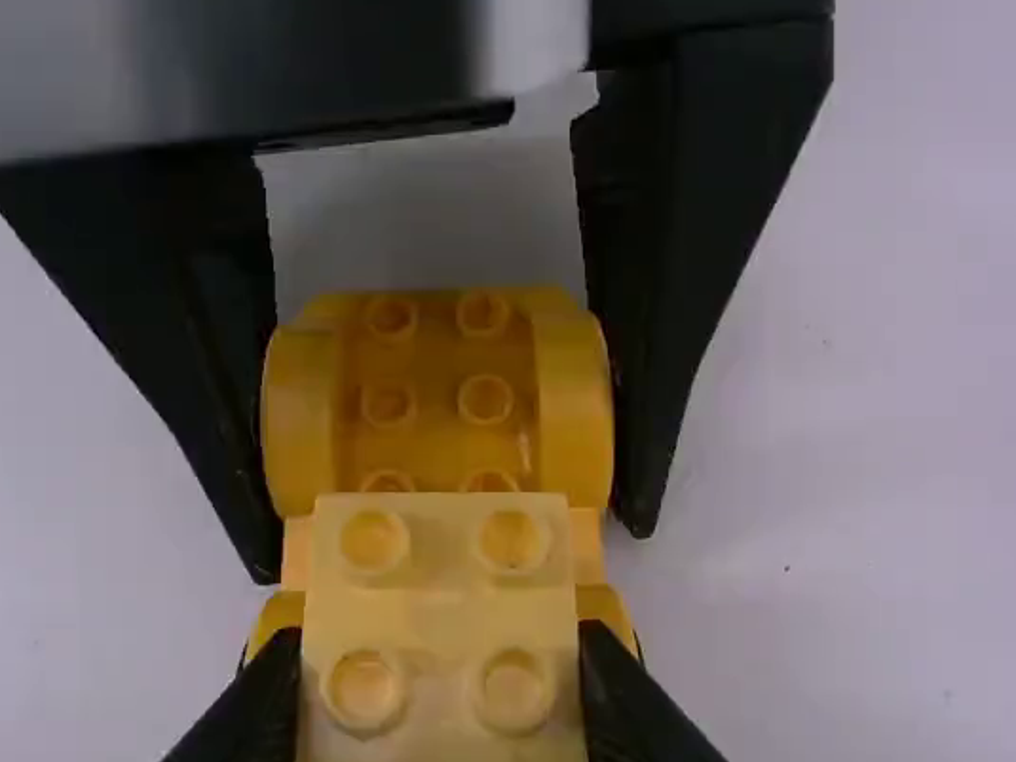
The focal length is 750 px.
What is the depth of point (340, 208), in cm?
16.7
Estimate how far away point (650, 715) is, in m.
0.07
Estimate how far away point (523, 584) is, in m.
0.09
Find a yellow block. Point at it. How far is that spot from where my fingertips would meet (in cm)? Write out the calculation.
Where the fingertips would meet: at (448, 667), depth: about 9.5 cm
Yellow block: at (437, 728), depth: about 8.2 cm
Ahead = object depth - fingertip depth = 8.2 - 9.5 = -1.3 cm
Right of the fingertips: about -0.1 cm
Down from the fingertips: about 0.2 cm
Distance = sqrt(ahead^2 + right^2 + down^2) = sqrt((-1.3)^2 + (-0.1)^2 + 0.2^2) = 1.3 cm
